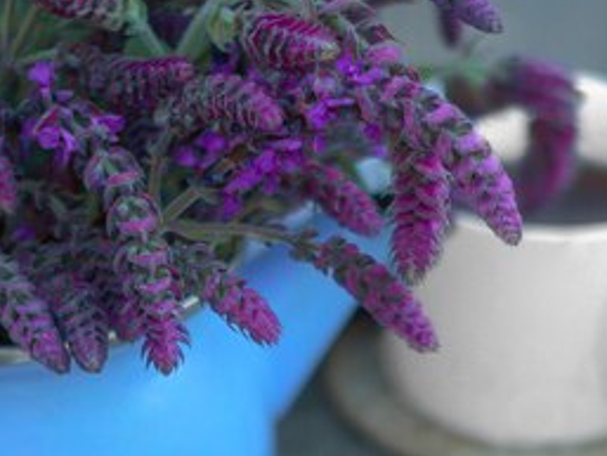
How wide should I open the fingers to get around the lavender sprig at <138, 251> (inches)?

0.5 in

